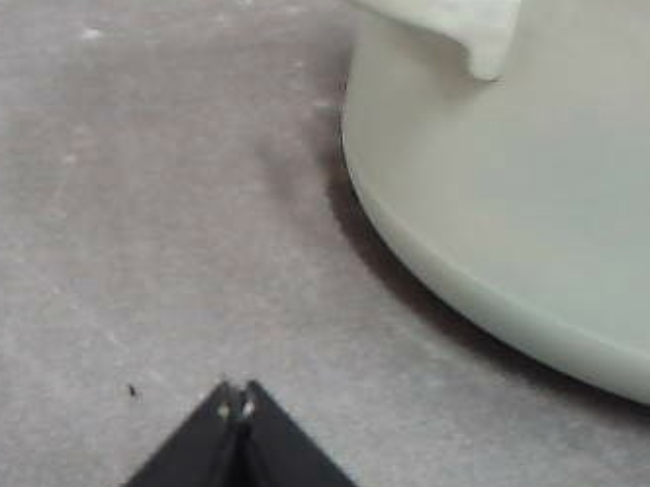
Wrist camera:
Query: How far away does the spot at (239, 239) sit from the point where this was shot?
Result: ~33.1 centimetres
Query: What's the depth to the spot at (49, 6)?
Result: ~48.2 centimetres
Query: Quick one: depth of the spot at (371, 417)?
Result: ~26.9 centimetres
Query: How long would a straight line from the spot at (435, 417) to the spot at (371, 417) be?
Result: ~2.0 centimetres
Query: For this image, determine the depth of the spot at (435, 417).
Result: ~27.2 centimetres
